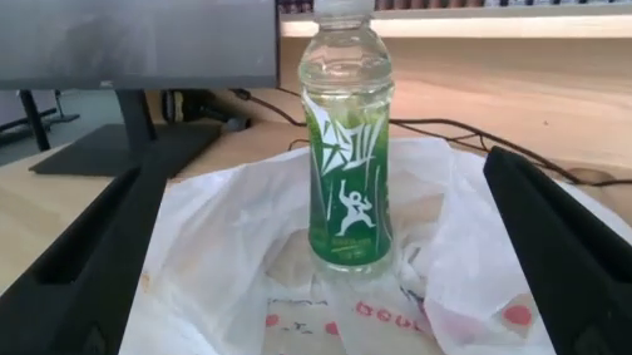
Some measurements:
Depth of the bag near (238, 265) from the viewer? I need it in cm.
31.9 cm.
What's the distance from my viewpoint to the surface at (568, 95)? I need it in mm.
471 mm.
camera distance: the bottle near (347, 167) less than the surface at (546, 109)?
Yes.
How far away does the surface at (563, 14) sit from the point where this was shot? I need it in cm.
39.3 cm.
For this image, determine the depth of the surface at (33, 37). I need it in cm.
58.5 cm.
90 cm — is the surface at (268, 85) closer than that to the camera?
Yes.
